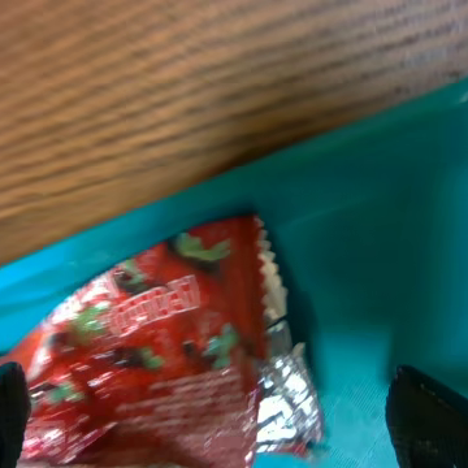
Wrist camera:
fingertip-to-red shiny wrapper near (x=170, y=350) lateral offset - Left 0.8 cm.
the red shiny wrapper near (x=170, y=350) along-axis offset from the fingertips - 1.1 cm.
